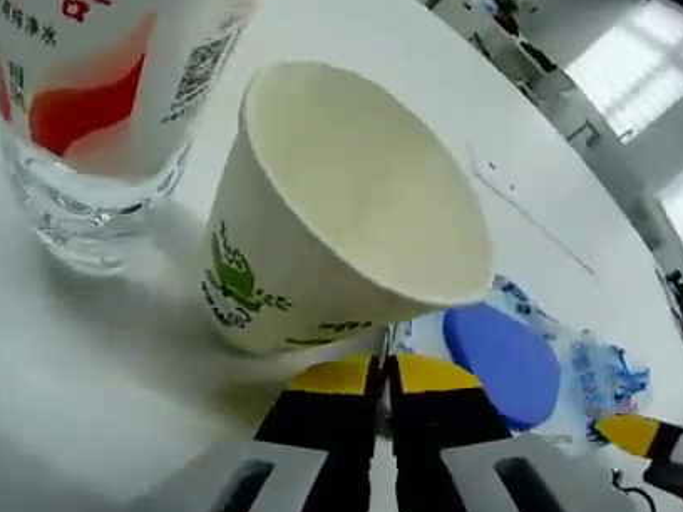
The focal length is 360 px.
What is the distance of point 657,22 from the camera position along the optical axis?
6.933 ft

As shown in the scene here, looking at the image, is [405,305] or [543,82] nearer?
[405,305]

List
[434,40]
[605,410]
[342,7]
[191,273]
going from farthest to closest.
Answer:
[434,40]
[342,7]
[605,410]
[191,273]

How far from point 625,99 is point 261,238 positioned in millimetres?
4026

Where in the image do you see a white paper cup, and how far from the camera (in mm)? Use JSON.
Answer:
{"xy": [338, 203], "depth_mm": 116}

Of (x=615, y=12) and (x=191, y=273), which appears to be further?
(x=615, y=12)

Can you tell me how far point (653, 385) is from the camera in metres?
0.378

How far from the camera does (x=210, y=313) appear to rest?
11.6 centimetres

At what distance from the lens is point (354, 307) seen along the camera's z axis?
73mm

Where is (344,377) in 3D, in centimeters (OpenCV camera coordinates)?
(0.0, 3.6, 10.0)

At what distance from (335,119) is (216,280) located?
0.057 meters

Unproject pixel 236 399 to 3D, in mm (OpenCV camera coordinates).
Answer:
(-38, 52, 115)

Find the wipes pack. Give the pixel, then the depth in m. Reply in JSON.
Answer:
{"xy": [514, 360], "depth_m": 0.187}

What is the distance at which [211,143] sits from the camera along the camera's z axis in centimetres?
16.0

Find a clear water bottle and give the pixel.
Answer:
(106,17)

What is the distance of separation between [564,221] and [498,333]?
33.4 cm

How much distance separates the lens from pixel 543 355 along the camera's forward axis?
205 mm

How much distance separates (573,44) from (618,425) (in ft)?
16.584

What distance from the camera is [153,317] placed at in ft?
0.368

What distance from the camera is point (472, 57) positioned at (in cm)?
62.3
